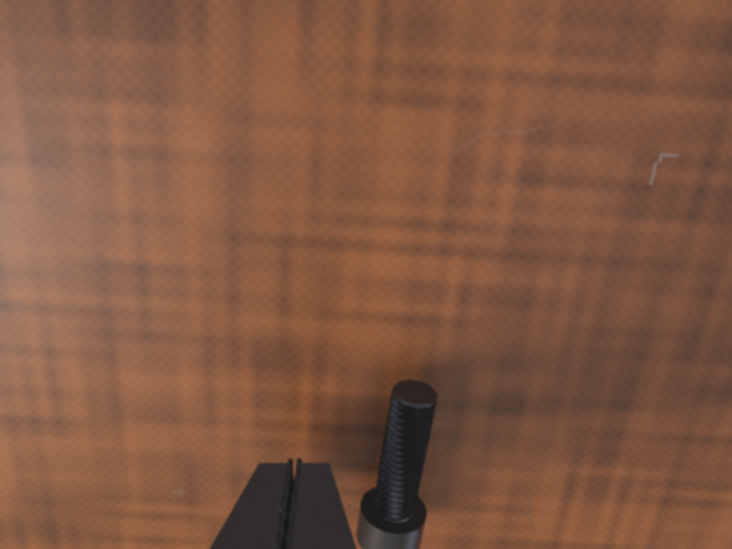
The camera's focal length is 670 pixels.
What's the camera's distance to the bolt at 399,477 (mm)? A rough figure will do. Don't use digits.

One hundred sixteen millimetres.

In terms of distance to the camera, which is greater: the point at 146,530 or the point at 159,299?

The point at 146,530.

How far does the point at 434,478 lie from the point of view of this shot (mm)? A rough figure will do. Don't use digits.

One hundred twenty-nine millimetres.

From the point at 385,526, how far is the bolt at 399,477 (mm)? A rough figure will do. Don't use digits.

Ten millimetres.

